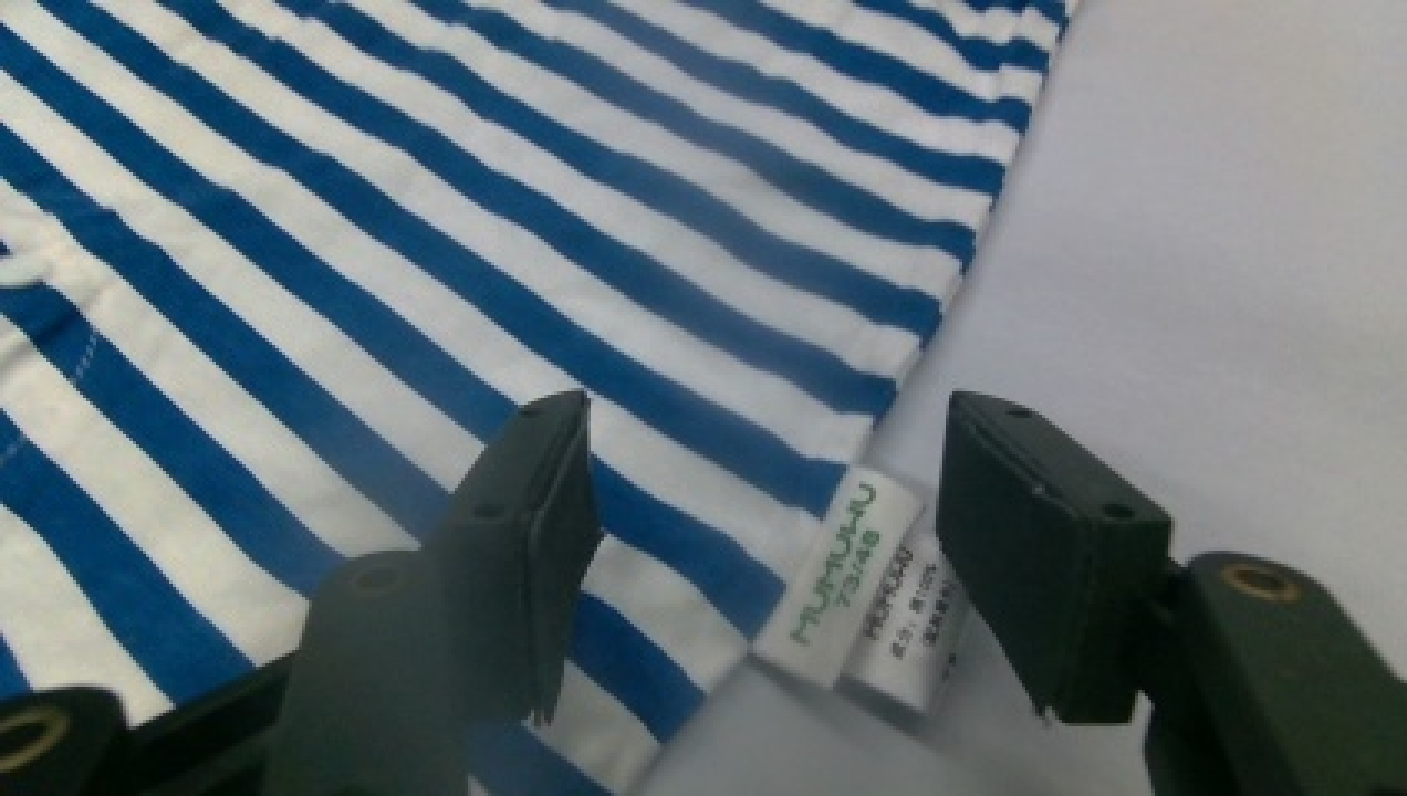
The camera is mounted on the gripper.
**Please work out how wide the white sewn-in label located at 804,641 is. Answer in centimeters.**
Around 1 cm.

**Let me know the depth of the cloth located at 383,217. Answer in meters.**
Around 0.15 m.

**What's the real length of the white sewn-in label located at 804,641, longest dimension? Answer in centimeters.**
Around 3 cm.

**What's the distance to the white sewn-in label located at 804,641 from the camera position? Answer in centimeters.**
Around 10 cm.

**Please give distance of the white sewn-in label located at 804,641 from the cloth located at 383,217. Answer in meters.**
Around 0.12 m.

